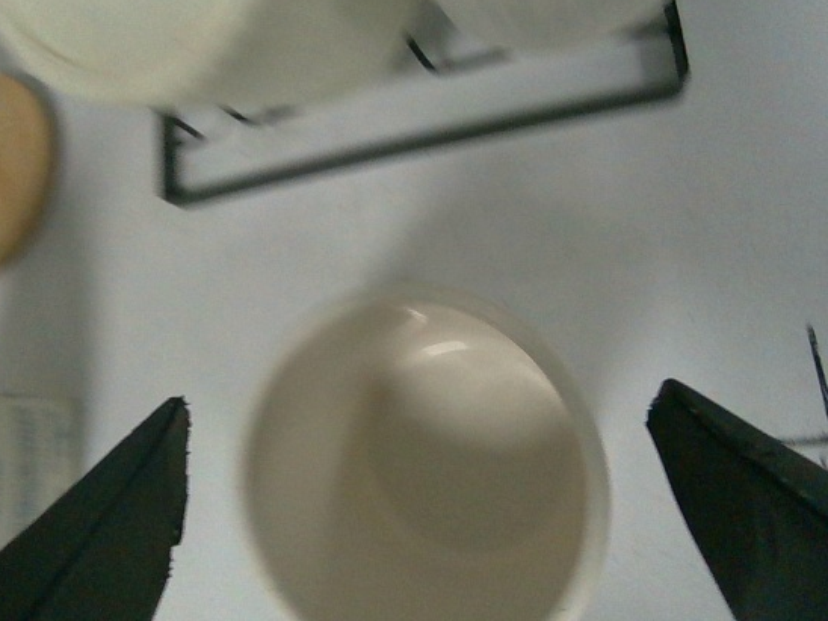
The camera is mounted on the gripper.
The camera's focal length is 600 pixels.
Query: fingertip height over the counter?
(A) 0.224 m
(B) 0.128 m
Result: B
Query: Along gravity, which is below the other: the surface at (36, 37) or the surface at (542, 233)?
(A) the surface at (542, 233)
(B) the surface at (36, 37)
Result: A
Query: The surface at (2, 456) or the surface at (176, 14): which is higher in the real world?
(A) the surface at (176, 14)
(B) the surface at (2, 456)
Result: A
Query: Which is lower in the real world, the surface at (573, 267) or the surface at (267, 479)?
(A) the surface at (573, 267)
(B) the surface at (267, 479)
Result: A
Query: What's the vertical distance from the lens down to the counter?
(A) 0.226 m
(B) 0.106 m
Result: A
